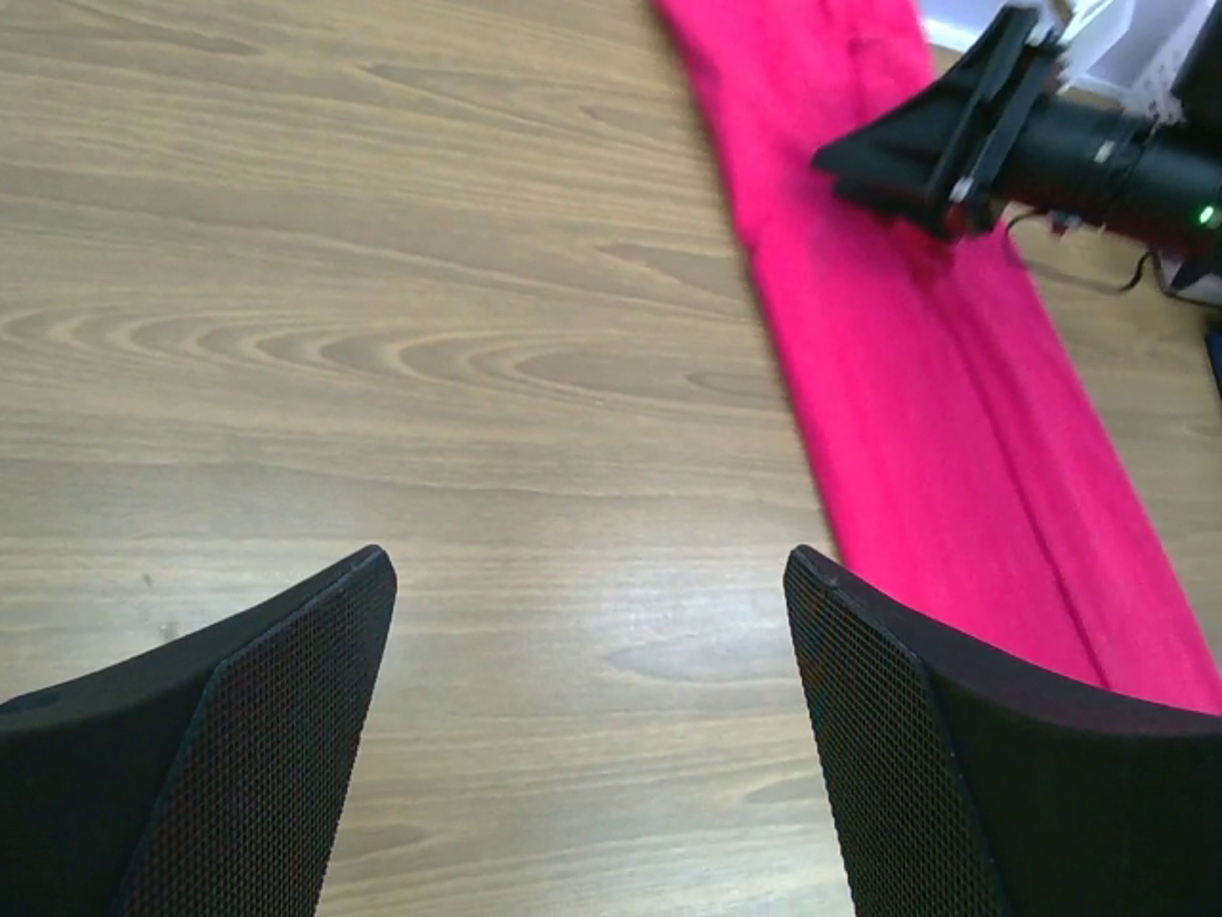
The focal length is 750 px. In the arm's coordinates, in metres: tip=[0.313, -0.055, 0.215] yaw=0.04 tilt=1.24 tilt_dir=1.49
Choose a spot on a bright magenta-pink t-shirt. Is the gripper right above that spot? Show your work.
Bright magenta-pink t-shirt: pixel (938, 346)
Going straight down, the gripper lands at: (447, 654)
Gap right in the picture ≈ 0.291 m
Gap up in the picture ≈ 0.199 m
Picture right, in the arm's axes = (cos(yaw), sin(yaw)) = (cos(0.04), sin(0.04)) = (0.999, 0.040)
Picture up, in the arm's axes = (-sin(yaw), cos(yaw)) = (-0.040, 0.999)
Move = gap right × picture right + gap up × picture up = 0.291 × (0.999, 0.040) + 0.199 × (-0.040, 0.999) = (0.283, 0.210) m
New position = tip + move = (0.313, -0.055) + (0.283, 0.210) = (0.596, 0.155) m
Distance to move = √(0.283² + 0.210²) = 0.352 m
Lined up (within 0.02 m)? 0.352 ≥ 0.02, so no
